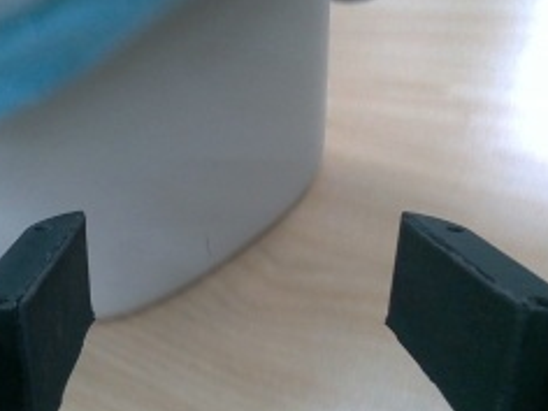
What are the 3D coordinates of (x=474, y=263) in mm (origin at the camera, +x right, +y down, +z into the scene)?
(29, 9, 79)

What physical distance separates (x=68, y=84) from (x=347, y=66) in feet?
0.790

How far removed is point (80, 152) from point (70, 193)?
0.054 ft

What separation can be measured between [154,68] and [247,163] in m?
0.066

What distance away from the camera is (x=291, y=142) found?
226 millimetres

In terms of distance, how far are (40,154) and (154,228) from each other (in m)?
0.056

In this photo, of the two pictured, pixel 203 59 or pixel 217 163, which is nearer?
pixel 203 59

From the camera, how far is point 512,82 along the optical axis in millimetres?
317

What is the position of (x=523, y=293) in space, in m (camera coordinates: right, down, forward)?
(0.032, 0.012, 0.072)

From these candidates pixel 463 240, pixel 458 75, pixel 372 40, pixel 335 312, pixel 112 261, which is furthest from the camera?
pixel 372 40

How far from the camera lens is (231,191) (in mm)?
209

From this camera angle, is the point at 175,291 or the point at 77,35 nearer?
the point at 77,35

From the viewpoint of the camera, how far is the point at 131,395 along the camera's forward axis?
0.190 m

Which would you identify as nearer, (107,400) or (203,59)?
(203,59)

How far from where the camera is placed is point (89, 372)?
0.649ft

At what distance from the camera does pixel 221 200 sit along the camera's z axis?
0.208 meters

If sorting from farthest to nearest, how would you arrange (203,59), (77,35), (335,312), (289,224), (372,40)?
1. (372,40)
2. (289,224)
3. (335,312)
4. (203,59)
5. (77,35)

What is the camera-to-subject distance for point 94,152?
0.512 feet

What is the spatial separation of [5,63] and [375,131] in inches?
8.67

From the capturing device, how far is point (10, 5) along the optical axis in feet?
0.341

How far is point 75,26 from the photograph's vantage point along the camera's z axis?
0.113 m

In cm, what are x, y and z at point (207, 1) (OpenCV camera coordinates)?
(-2.0, -6.2, 15.3)
